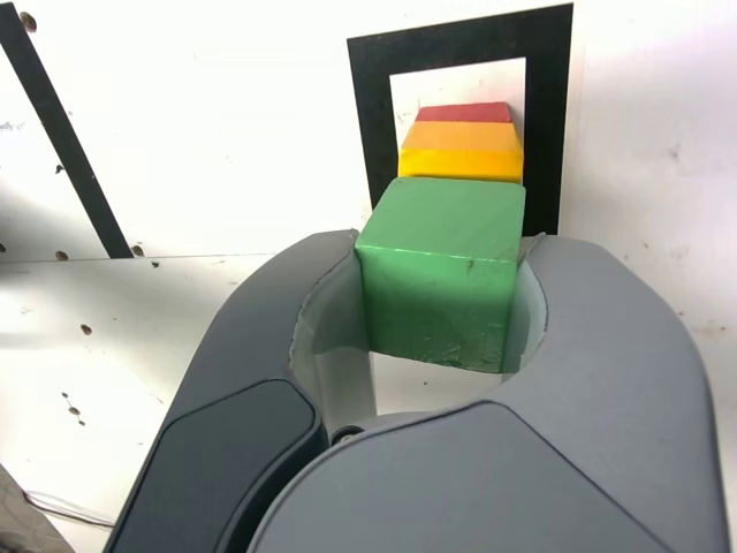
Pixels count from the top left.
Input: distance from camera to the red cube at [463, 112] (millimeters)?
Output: 197 millimeters
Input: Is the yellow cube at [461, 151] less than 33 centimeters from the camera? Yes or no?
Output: yes
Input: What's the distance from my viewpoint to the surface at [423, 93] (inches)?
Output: 8.4 inches
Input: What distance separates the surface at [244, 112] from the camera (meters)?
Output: 0.235 meters
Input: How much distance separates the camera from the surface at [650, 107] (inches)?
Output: 7.8 inches
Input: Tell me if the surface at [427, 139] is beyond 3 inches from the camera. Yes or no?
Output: yes
